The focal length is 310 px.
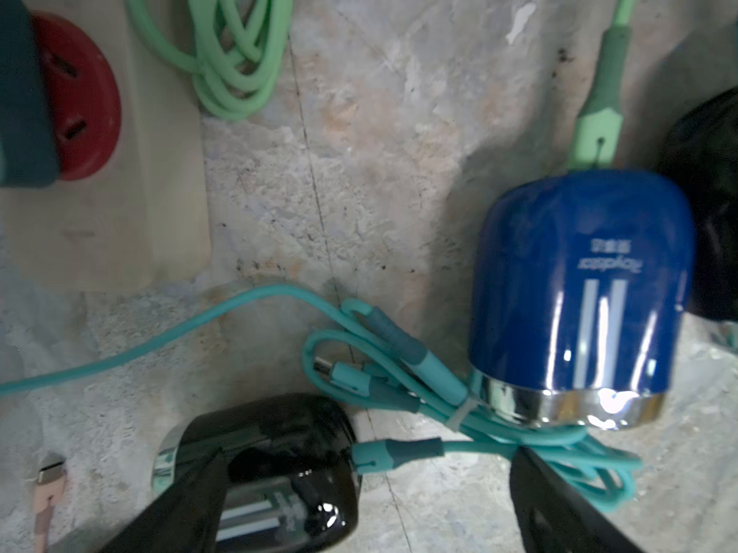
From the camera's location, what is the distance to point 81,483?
15.0cm

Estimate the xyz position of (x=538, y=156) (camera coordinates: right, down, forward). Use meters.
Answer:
(0.057, -0.038, 0.105)

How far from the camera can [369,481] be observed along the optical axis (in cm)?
13.8

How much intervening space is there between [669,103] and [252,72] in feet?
0.44

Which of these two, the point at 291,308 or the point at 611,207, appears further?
the point at 291,308

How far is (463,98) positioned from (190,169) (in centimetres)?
9.4

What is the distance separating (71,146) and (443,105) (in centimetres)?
10.7

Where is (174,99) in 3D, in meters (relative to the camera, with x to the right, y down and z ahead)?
(-0.059, -0.051, 0.095)

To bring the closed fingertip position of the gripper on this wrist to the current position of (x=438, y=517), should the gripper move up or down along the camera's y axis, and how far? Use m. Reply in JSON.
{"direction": "down", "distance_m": 0.051}

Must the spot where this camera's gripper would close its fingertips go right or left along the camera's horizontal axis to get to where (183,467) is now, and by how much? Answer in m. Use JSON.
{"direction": "left", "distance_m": 0.062}

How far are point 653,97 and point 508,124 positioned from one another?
0.145 ft

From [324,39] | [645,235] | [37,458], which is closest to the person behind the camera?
[645,235]

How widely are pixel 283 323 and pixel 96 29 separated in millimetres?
95

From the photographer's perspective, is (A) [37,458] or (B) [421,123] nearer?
(B) [421,123]

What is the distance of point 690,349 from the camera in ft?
0.38

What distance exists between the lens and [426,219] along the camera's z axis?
0.11 meters

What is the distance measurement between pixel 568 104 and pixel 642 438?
0.13 metres

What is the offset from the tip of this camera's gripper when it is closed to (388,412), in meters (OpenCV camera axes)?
(0.008, 0.003, 0.037)

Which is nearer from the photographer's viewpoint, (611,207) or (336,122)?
(611,207)

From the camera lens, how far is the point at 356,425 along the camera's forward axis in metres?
0.13

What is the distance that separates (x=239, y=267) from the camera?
0.396 feet

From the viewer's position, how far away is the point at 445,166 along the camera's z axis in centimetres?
10.9

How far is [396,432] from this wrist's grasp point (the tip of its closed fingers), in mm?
43

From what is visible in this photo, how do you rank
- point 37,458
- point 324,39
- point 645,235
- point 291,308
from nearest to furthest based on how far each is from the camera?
point 645,235
point 324,39
point 291,308
point 37,458

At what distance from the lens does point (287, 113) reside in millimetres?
108

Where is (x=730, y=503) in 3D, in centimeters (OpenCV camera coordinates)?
(15.3, 9.0, 12.9)

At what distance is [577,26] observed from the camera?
9.6 centimetres
